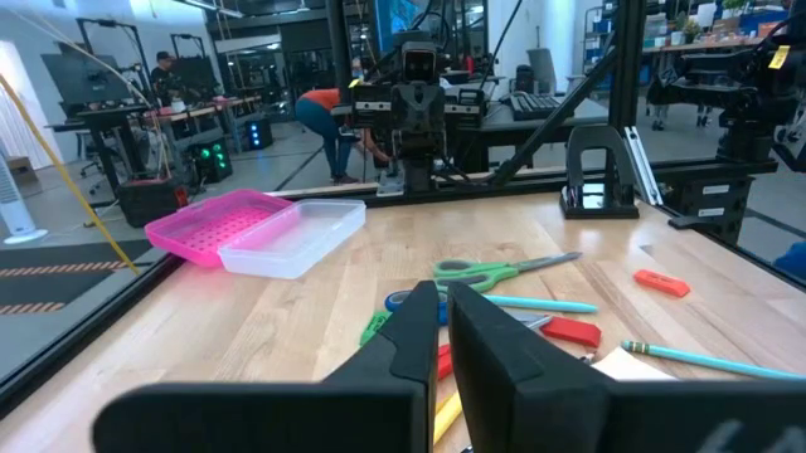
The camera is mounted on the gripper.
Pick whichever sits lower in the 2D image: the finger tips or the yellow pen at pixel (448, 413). the yellow pen at pixel (448, 413)
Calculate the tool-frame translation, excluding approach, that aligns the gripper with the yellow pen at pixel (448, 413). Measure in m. right by 0.019 m and down by 0.161 m
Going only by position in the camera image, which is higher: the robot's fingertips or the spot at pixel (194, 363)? the robot's fingertips
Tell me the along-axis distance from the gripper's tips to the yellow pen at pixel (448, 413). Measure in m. 0.126 m
